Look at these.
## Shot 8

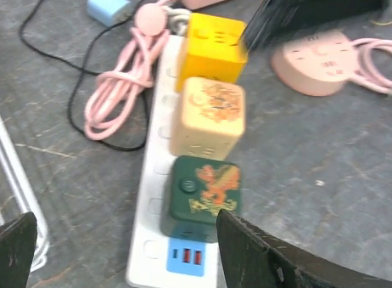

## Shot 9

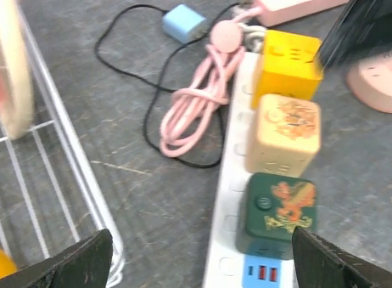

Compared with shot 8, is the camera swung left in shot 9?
Yes.

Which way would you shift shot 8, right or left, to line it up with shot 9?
Right.

